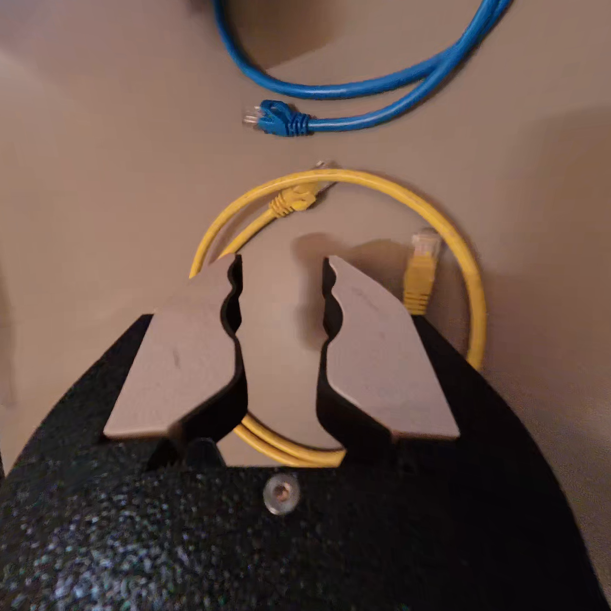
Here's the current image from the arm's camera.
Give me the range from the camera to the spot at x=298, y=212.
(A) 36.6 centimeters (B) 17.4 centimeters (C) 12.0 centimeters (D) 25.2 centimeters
(B) 17.4 centimeters

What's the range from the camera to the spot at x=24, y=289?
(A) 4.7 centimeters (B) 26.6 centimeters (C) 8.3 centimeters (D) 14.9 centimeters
(B) 26.6 centimeters

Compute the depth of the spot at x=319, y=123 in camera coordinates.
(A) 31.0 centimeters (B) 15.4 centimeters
(B) 15.4 centimeters

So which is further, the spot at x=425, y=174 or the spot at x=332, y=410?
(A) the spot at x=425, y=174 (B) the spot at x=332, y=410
(A) the spot at x=425, y=174

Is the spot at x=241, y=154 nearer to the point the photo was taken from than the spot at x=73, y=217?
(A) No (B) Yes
(B) Yes

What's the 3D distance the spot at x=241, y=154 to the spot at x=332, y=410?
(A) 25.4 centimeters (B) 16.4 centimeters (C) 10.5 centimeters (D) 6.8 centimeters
(B) 16.4 centimeters

